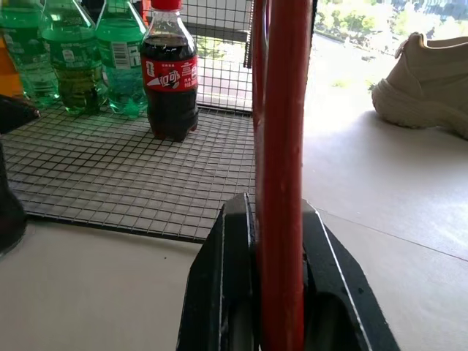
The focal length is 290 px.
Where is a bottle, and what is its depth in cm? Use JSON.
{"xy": [168, 51], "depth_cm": 28.1}
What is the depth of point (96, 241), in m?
0.220
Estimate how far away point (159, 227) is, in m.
0.235
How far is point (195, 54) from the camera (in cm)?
29.9
